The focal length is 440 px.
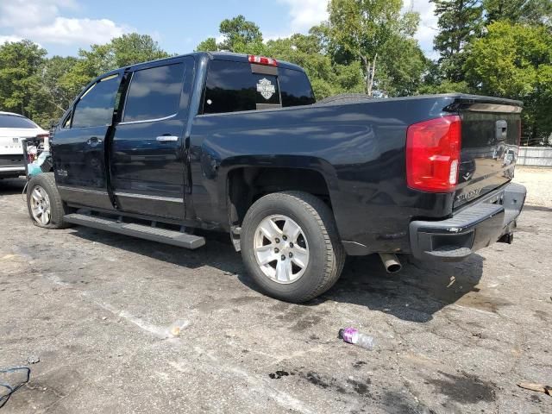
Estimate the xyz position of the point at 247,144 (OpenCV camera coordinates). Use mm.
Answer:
(-231, -499, 3518)

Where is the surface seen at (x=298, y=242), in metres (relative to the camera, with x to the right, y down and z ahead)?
(0.18, 0.28, 3.50)

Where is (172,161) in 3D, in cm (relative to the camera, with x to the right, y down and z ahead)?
(-96, -42, 409)

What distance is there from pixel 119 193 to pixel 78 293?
1.34 m

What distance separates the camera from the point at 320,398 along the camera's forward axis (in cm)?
232

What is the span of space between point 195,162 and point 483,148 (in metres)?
2.32

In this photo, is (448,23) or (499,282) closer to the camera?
(499,282)

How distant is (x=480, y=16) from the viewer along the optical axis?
3984 centimetres

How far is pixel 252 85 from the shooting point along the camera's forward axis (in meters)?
4.58

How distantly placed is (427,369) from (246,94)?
308 centimetres

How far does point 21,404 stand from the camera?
7.53 ft

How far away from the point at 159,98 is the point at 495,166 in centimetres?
310

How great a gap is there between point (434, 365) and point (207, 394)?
4.45 feet

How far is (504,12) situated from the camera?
38.7m

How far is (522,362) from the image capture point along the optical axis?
269 cm

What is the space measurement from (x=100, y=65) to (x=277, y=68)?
61.9m

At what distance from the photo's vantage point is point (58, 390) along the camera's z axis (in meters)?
2.41

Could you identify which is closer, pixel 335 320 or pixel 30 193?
pixel 335 320

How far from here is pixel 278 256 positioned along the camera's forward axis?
11.6 feet

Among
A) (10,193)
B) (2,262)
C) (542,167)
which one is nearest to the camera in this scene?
(2,262)

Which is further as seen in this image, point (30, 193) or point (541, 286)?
point (30, 193)

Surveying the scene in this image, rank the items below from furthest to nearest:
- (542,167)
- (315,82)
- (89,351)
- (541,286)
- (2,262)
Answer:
(315,82)
(542,167)
(2,262)
(541,286)
(89,351)

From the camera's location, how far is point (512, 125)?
3709 mm
